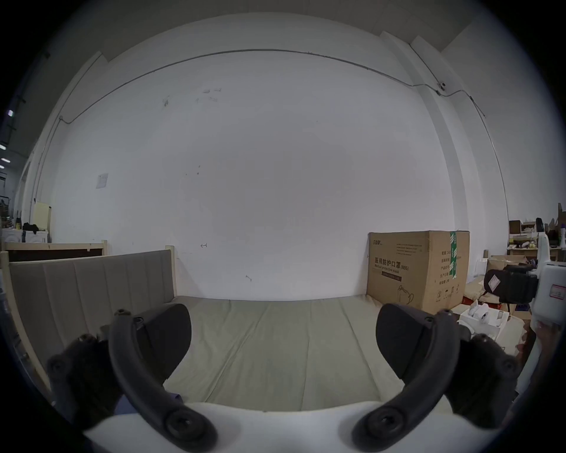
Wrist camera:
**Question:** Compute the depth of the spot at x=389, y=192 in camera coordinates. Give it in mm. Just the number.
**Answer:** 1274

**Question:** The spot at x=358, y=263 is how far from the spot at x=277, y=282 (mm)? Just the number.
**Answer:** 652

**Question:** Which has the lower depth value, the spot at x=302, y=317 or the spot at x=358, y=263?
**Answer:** spot at x=302, y=317

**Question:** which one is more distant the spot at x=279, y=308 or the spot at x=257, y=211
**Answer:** spot at x=257, y=211

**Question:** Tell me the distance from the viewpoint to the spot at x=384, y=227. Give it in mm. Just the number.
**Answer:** 1253

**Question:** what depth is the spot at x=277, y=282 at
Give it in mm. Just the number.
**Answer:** 1156

